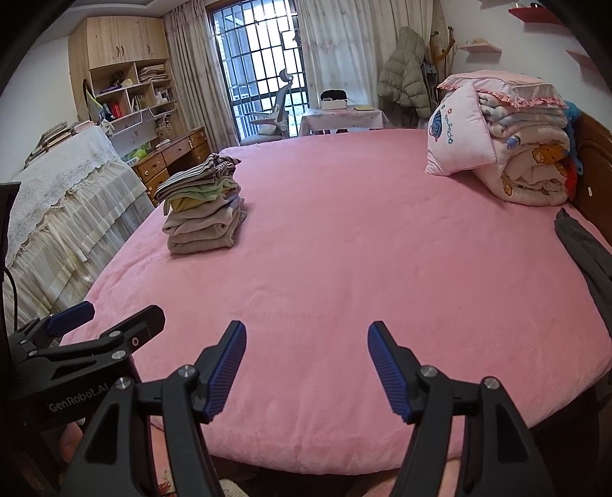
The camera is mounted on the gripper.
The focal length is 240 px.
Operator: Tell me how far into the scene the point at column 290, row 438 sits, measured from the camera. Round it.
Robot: I'd say 28 centimeters.
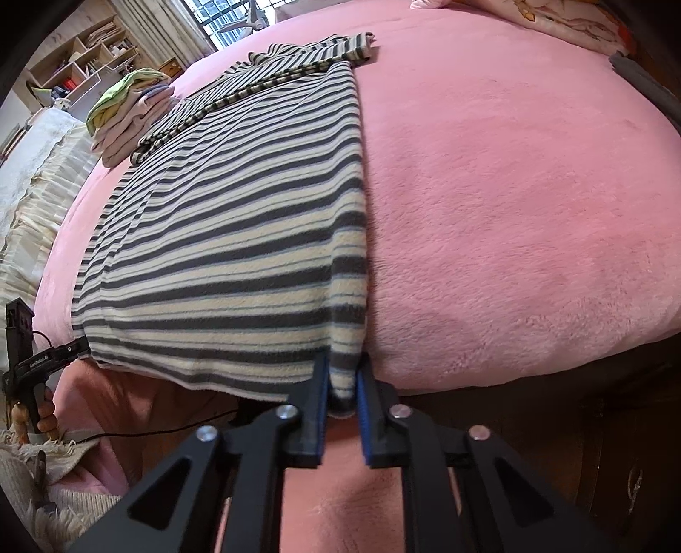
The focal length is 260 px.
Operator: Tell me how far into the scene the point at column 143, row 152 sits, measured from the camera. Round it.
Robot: I'd say 32 centimeters.
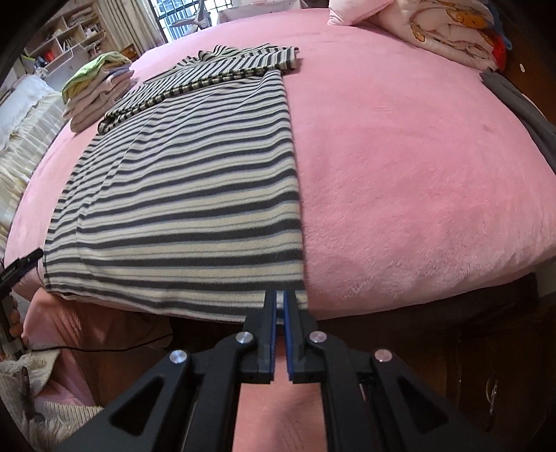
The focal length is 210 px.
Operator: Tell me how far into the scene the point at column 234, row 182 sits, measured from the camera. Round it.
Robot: I'd say 16 centimeters.
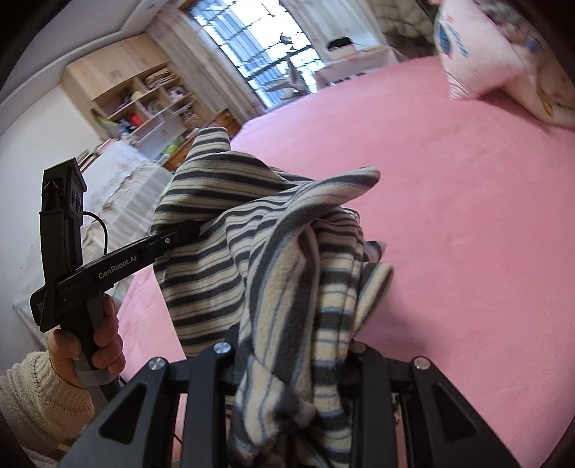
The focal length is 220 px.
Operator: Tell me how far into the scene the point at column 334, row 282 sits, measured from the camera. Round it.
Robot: I'd say 9 centimeters.
